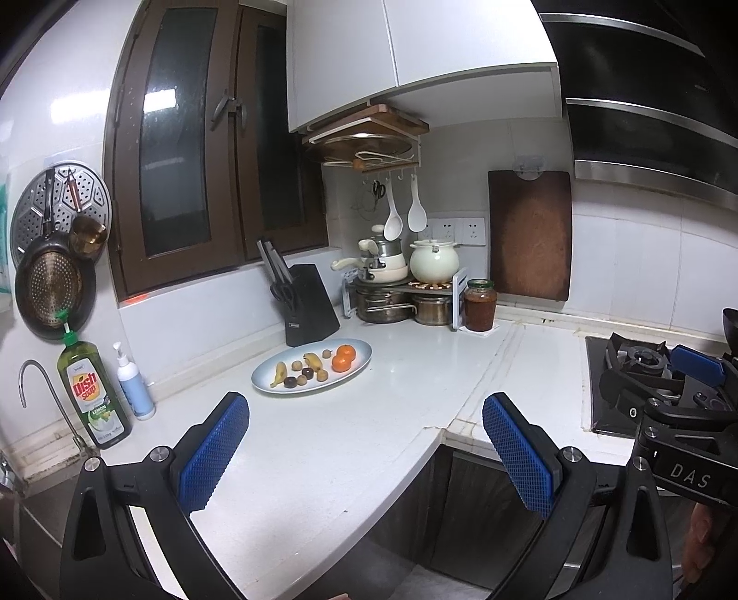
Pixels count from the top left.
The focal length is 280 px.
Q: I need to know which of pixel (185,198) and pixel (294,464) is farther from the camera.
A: pixel (185,198)
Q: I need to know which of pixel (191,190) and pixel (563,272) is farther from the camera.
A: pixel (563,272)
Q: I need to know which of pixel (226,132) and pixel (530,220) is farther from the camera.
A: pixel (530,220)
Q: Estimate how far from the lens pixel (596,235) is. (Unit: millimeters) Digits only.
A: 608
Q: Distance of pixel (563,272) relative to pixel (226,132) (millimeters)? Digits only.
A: 1061
